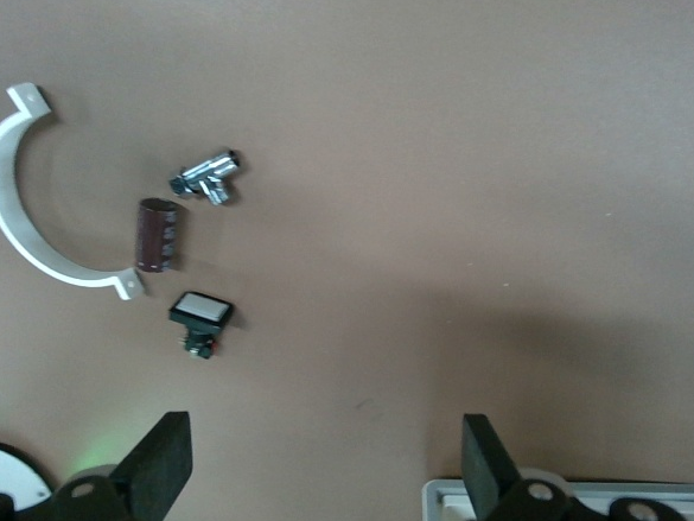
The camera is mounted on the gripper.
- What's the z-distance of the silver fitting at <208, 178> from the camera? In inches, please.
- Roughly 15 in.
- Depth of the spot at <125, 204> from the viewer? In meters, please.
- Depth: 0.42 m.
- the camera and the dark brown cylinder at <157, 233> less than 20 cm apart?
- No.
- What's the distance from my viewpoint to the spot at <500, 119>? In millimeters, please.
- The depth is 344 mm.
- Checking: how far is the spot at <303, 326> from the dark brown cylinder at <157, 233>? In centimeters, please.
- Roughly 15 cm in a straight line.
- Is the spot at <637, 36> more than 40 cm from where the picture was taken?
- No.
